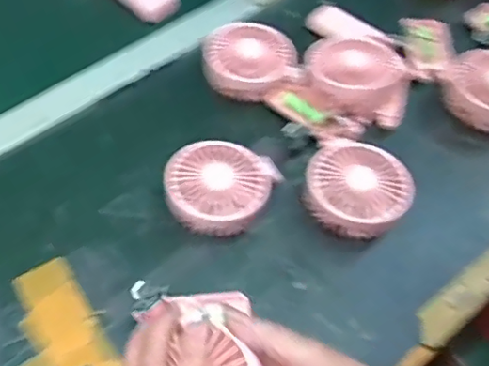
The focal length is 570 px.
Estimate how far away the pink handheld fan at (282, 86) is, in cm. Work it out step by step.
Opposite edges: (201, 51), (364, 127)
Physical size: about 18.7 cm
Size in the image = sqrt((364 - 201)^2 + (127 - 51)^2) = 180 px
Depth = focal length * physical size / size in the image = 570 * 18.7 / 180 = 59.2 cm
